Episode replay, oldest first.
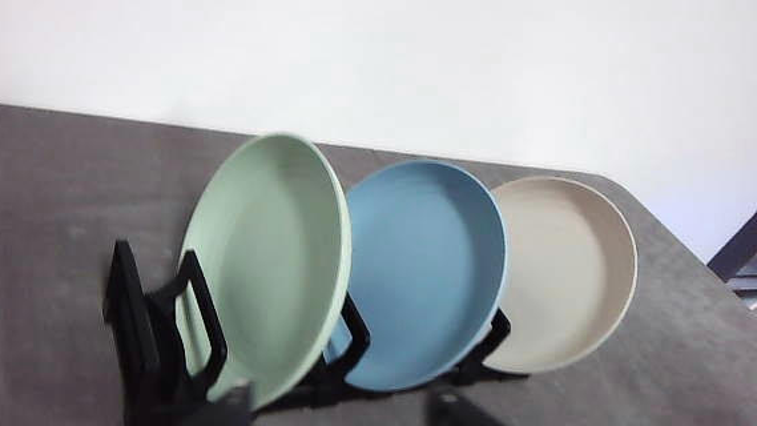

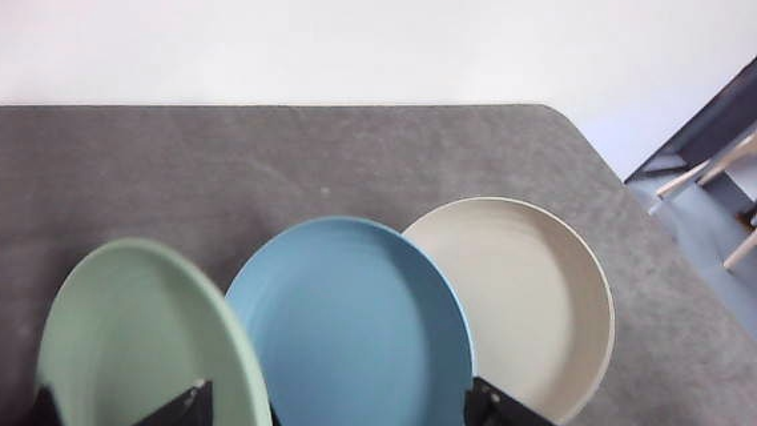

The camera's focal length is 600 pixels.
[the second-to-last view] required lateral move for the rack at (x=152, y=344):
left
